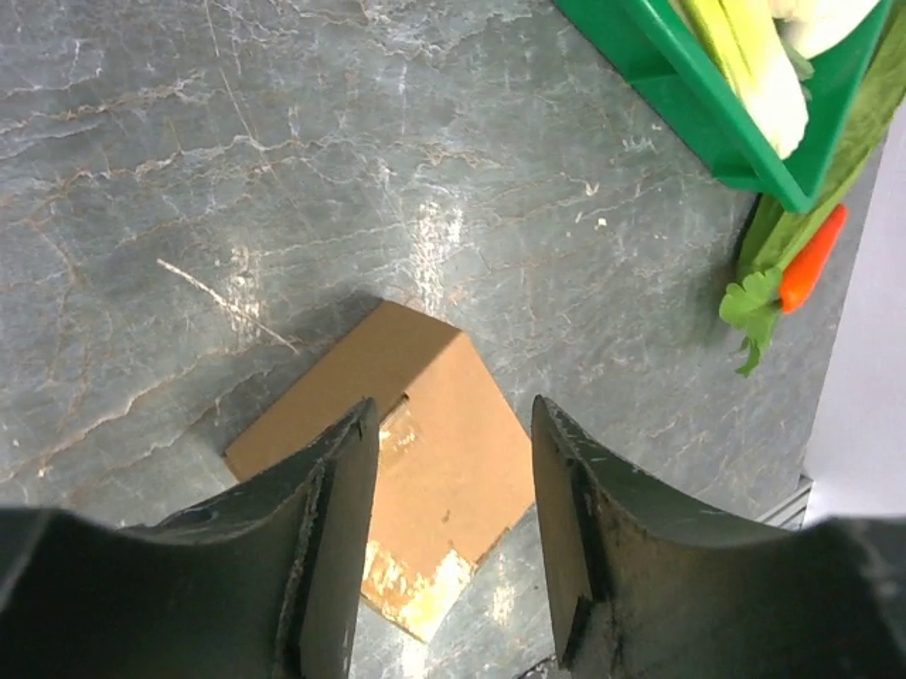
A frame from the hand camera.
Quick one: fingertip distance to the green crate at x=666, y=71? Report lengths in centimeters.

~24.4 cm

